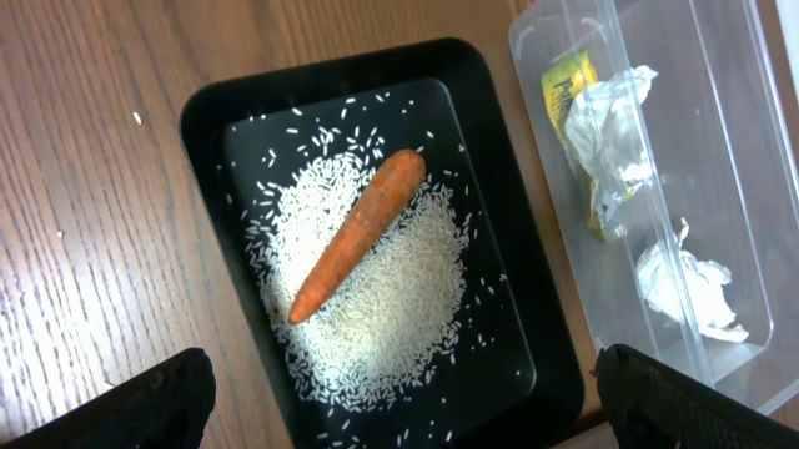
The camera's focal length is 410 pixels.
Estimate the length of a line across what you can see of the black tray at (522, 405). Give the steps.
Real size ~ 19.1 cm
Edges: (243, 305), (530, 217)
Size in pixels = sqrt((530 - 243)**2 + (305 - 217)**2) = 300 px
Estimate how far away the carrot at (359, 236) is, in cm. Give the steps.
Real size ~ 12.4 cm
Edges: (303, 321), (415, 153)
Size in pixels = sqrt((415 - 303)**2 + (321 - 153)**2) = 202 px
Distance = focal length * real size / size in pixels = 410 * 12.4 / 202 = 25.2 cm
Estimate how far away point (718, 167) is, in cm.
31.1
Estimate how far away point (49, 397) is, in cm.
21.3
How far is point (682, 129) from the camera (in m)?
0.33
